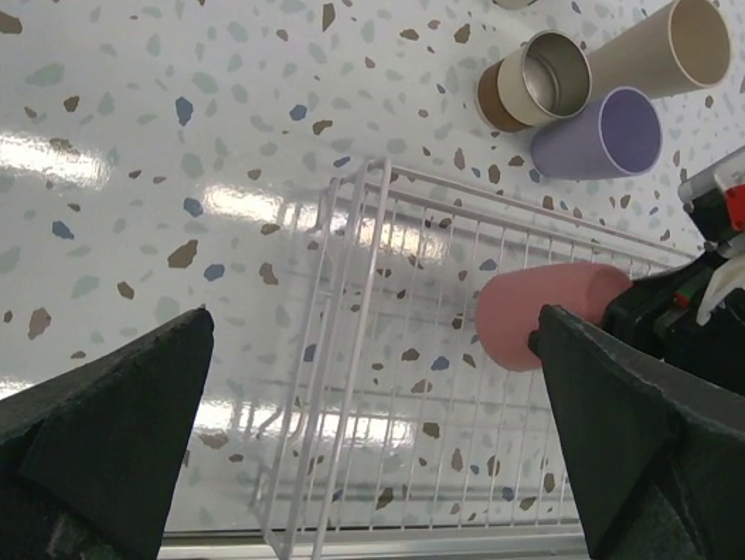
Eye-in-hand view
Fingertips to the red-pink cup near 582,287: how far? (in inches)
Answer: 9.5 in.
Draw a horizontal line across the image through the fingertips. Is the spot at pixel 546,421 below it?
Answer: Yes.
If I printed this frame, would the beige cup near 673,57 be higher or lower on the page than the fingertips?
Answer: Higher.
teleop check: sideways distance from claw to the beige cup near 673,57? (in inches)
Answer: 9.5 in right.
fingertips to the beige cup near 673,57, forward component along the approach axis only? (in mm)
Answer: 343 mm.
